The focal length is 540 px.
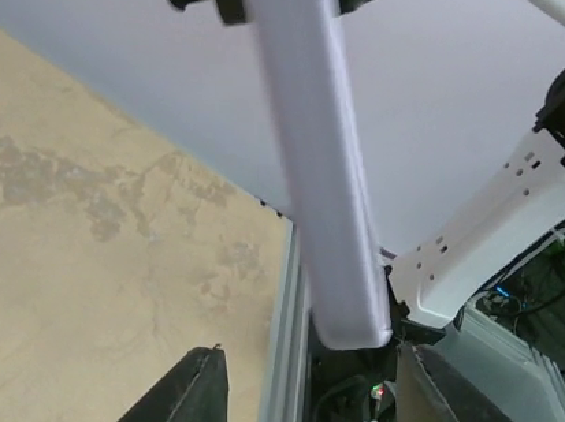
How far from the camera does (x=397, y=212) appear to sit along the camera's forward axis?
2.801ft

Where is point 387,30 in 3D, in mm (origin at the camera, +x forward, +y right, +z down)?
(695, 140, -240)

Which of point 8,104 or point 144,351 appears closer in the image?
point 144,351

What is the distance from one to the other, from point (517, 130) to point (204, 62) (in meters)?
0.461

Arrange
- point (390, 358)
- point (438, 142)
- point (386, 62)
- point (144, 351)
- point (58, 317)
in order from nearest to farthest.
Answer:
point (58, 317) < point (144, 351) < point (390, 358) < point (386, 62) < point (438, 142)

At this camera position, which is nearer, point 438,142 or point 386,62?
point 386,62

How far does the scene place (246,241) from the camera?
2.192ft

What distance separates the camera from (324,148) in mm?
83

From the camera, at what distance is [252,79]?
741 mm

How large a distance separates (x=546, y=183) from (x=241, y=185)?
1.668 ft

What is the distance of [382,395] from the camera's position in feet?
1.998

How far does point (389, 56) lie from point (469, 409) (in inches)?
27.50

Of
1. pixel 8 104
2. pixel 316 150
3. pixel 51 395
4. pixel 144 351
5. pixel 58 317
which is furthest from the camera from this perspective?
pixel 8 104

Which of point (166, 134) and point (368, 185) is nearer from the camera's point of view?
point (166, 134)

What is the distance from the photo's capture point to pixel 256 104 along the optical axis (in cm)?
75.9

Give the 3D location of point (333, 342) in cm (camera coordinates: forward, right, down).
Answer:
(10.3, 1.0, 2.5)

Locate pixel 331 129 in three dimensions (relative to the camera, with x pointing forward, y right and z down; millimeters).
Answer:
(81, 8, -13)

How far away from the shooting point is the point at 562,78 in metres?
0.390

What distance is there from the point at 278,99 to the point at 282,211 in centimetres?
77.2

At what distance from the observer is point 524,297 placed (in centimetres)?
305.3

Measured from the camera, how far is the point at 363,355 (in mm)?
541

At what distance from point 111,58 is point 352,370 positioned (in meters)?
0.517

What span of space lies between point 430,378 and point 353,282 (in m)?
0.023
